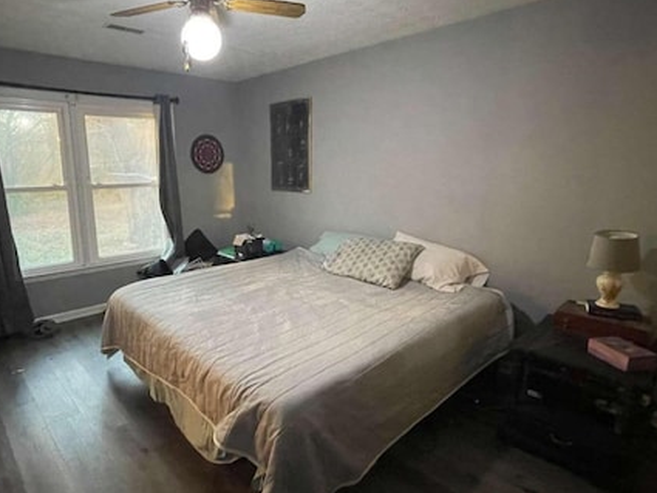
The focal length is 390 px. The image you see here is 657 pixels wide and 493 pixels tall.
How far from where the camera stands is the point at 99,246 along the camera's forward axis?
3561 millimetres

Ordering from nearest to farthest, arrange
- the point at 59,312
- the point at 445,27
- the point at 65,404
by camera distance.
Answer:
the point at 65,404 < the point at 445,27 < the point at 59,312

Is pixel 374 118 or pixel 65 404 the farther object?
pixel 374 118

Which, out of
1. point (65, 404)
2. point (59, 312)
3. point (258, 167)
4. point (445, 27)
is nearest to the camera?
point (65, 404)

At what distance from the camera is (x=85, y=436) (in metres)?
1.95

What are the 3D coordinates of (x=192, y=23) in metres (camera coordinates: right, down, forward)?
(-0.61, -1.00, 1.63)

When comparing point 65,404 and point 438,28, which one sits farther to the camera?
point 438,28

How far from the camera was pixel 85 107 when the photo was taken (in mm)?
3203

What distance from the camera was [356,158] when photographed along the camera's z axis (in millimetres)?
3411

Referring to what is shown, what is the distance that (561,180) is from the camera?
251 cm

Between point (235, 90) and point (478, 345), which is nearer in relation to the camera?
point (478, 345)

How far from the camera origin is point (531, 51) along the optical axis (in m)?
2.50

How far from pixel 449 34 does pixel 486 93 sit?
51 cm

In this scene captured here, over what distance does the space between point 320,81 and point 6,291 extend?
10.6 ft

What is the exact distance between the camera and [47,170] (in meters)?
3.11

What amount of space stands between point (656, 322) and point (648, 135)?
99 cm

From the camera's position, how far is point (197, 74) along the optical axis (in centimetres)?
389

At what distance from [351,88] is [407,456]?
274cm

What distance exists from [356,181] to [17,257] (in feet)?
9.70

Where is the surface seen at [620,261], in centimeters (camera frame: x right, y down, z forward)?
(139, 7, 210)

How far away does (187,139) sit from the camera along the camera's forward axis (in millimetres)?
3955

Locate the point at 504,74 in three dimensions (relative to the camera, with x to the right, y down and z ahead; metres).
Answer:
(1.09, -1.10, 2.61)

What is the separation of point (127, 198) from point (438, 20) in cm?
313
